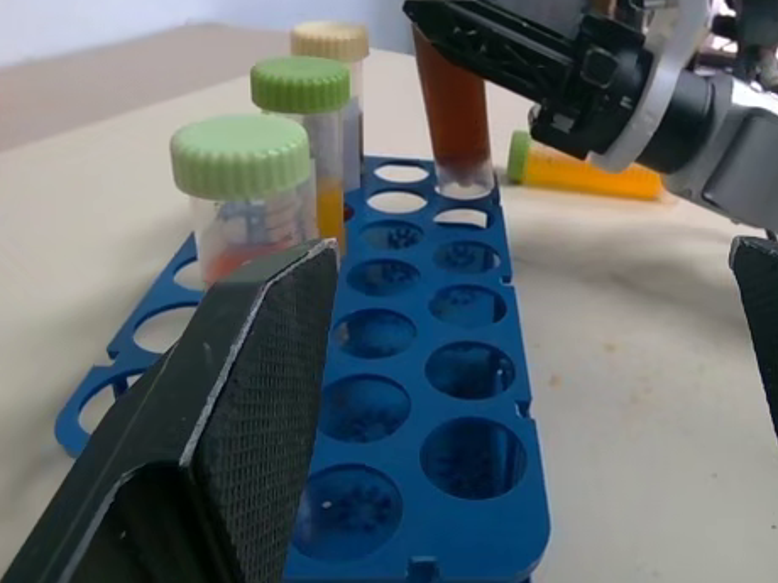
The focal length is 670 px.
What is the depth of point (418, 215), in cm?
29.8
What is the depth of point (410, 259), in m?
0.26
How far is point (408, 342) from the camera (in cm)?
22.2
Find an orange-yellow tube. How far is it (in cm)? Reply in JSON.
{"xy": [535, 166], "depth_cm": 44.3}
